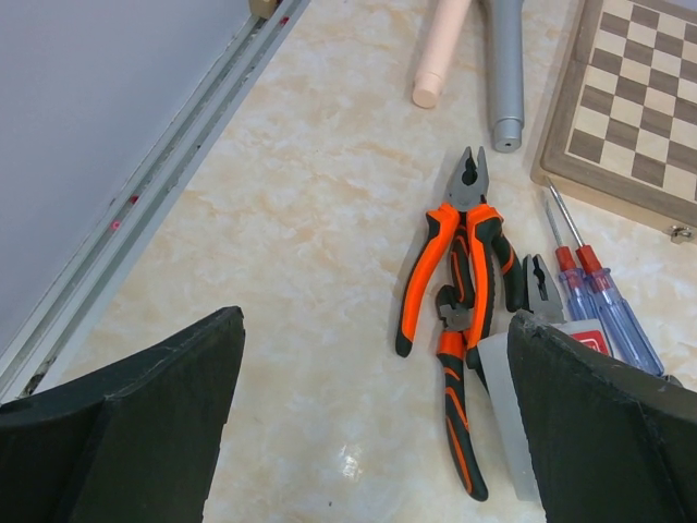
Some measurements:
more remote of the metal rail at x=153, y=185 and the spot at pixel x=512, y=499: The metal rail at x=153, y=185.
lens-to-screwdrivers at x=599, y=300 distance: 381 mm.
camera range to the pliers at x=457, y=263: 375 mm.
